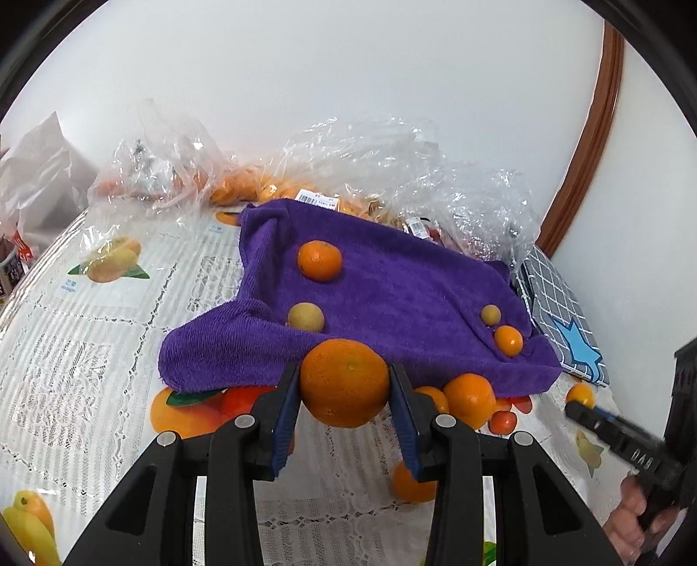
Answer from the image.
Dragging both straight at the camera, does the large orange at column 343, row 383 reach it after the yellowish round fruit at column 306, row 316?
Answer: No.
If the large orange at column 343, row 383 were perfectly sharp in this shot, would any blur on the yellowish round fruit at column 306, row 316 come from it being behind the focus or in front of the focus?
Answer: Behind the focus.
